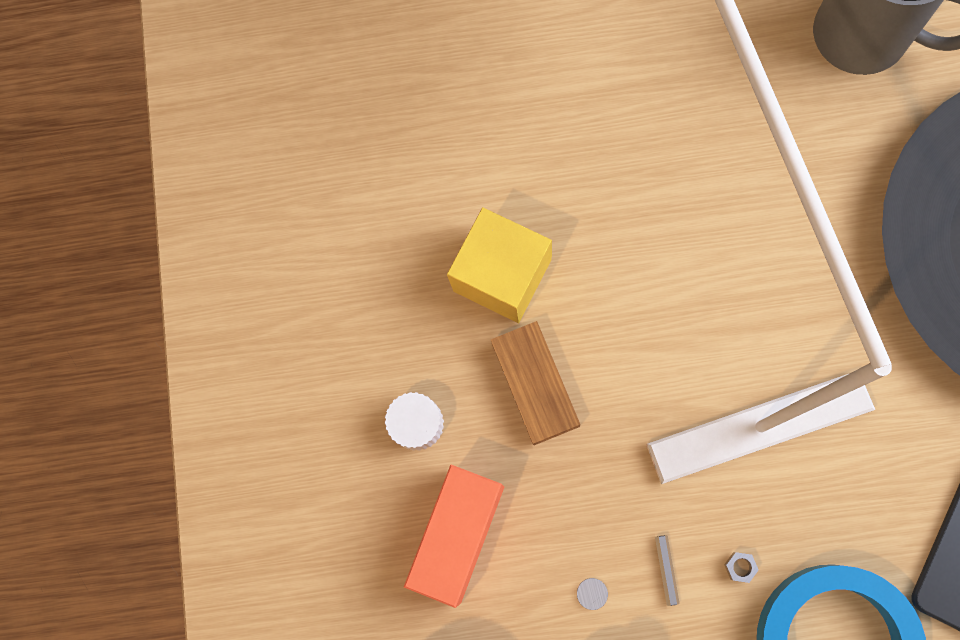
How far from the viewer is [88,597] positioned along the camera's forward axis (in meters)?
1.538

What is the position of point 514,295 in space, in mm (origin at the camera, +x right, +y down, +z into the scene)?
(24, -17, 724)

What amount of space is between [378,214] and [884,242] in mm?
373

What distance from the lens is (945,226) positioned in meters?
0.764

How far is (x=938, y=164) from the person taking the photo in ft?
2.512

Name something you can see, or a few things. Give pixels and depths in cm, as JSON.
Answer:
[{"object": "nut", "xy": [751, 563], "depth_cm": 72.1}]

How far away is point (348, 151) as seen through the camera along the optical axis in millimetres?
812

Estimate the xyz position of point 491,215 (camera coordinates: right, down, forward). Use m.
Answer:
(0.008, -0.074, 0.737)

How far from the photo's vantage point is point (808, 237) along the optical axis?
2.541ft

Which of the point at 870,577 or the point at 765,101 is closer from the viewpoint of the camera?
the point at 765,101

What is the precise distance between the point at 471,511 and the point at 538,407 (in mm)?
92

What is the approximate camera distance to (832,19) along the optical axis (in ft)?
2.495

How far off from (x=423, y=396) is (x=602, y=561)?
0.173 meters

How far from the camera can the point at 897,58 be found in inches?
30.86

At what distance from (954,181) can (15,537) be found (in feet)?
4.542

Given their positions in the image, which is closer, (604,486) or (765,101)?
(765,101)

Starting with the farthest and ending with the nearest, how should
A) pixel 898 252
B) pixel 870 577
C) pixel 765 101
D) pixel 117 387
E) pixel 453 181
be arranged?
pixel 117 387, pixel 453 181, pixel 898 252, pixel 870 577, pixel 765 101

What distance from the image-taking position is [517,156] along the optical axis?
80.2 cm
